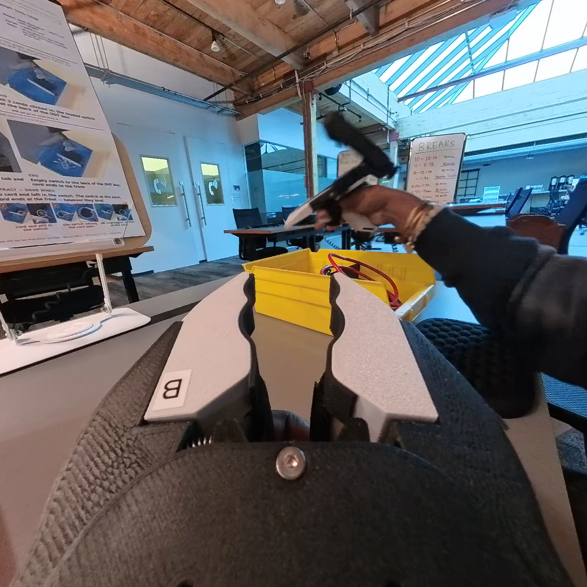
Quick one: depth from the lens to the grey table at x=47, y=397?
0.290 m
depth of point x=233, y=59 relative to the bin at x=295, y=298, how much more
3.802 m
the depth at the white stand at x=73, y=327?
0.461 m
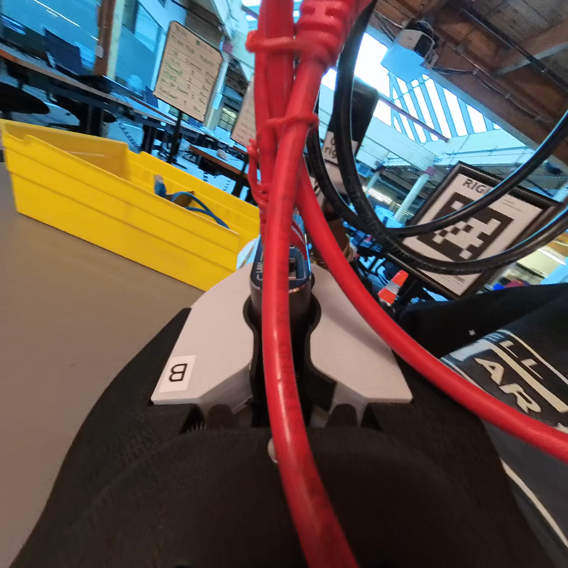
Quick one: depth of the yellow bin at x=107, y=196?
0.279 m
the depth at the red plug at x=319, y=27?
0.056 m
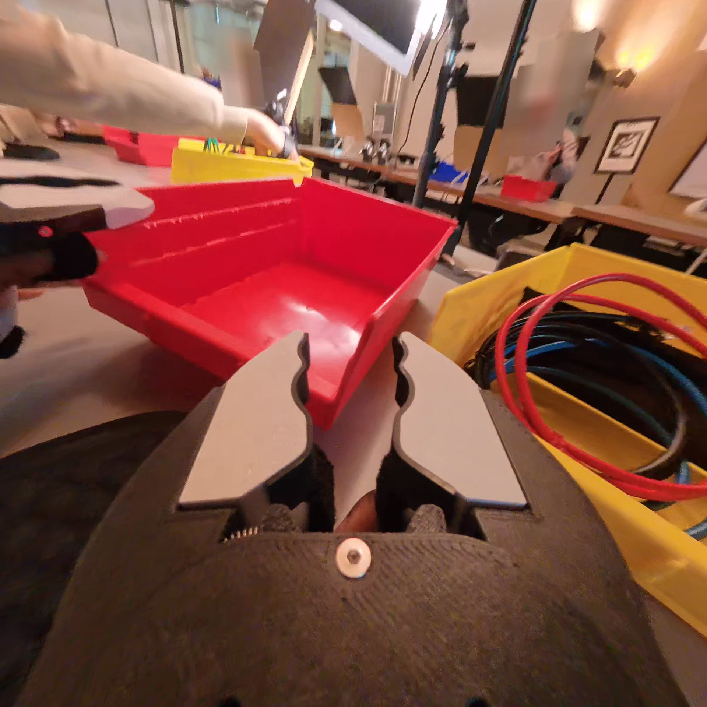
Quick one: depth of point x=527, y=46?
3.528 m
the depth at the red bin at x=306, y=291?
0.357 m
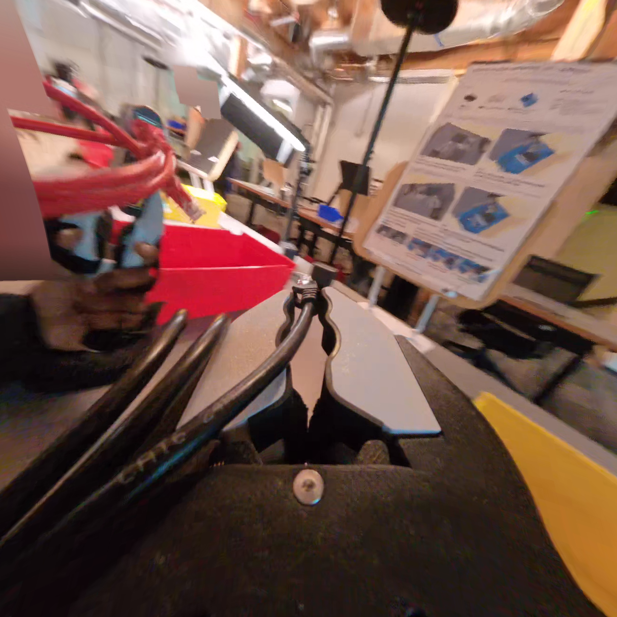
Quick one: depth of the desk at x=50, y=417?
0.248 m
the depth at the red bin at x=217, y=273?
0.419 m
